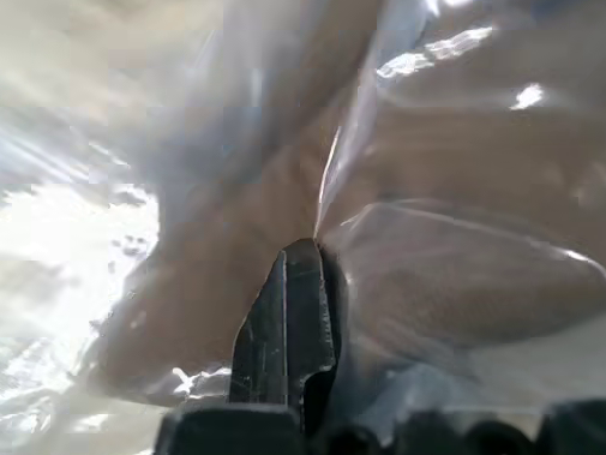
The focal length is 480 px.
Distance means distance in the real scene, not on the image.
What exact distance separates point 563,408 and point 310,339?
0.118ft

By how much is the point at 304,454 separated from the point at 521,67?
129 millimetres

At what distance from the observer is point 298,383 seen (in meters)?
0.068

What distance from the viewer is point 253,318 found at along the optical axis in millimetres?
87

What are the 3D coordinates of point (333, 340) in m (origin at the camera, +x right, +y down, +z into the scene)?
(0.005, 0.018, 0.075)

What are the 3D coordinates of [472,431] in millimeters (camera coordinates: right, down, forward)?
(21, 26, 59)

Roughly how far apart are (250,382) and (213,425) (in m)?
0.022

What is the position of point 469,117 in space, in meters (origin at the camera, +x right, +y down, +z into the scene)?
(0.043, -0.029, 0.125)

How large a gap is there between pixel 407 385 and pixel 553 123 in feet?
0.323

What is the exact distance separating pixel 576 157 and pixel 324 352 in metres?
0.113

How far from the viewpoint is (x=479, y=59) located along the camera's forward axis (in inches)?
4.95

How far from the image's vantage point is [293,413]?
6.0 cm

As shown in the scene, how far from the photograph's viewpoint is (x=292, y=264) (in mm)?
95

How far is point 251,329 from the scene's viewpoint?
8.6 cm

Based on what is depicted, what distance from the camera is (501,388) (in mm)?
110

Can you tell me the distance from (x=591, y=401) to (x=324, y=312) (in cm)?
4.0

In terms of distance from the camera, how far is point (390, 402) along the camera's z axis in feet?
0.278

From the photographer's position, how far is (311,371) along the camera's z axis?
0.228 ft
